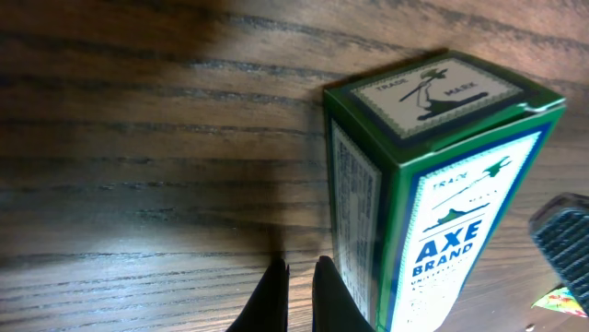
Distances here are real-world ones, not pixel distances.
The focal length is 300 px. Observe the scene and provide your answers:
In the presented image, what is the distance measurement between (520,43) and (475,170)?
0.045 m

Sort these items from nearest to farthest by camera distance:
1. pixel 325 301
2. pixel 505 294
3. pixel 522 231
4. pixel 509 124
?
pixel 509 124, pixel 325 301, pixel 522 231, pixel 505 294

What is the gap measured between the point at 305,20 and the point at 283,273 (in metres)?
0.063

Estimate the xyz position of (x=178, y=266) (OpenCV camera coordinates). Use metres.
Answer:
(-0.031, 0.026, 0.078)

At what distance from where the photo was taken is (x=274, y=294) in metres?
0.069

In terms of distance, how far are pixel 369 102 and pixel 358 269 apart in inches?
1.78

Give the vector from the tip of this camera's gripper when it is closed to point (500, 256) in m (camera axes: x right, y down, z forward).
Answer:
(0.124, 0.020, 0.082)

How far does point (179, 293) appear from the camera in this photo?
3.39 inches

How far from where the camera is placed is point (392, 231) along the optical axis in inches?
2.09

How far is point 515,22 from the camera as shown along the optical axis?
6.7 centimetres

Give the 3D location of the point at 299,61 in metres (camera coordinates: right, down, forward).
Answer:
(0.001, -0.019, 0.054)

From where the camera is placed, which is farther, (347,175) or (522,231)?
(522,231)

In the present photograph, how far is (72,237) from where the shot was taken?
6.1 centimetres

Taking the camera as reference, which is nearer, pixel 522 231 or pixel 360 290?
pixel 360 290

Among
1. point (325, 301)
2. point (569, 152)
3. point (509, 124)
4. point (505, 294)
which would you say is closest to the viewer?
point (509, 124)

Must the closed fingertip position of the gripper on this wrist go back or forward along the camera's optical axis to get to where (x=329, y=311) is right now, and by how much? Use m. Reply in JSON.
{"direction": "back", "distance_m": 0.032}

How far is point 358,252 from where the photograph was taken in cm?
7.2

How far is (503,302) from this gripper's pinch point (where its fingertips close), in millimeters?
275

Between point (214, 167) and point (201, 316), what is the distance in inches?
2.47

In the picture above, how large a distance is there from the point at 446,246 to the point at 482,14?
50 mm

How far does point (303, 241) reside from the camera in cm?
9.2

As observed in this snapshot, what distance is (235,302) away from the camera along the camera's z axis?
10.0 cm

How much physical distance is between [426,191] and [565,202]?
6.6 centimetres

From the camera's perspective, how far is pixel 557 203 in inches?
3.38

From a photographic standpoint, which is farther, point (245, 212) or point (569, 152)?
point (569, 152)

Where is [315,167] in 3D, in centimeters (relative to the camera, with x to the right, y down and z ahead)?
(0.5, 0.0, 7.3)

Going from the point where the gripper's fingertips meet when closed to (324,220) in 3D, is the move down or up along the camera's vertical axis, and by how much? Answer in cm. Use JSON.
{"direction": "up", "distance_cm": 1.8}
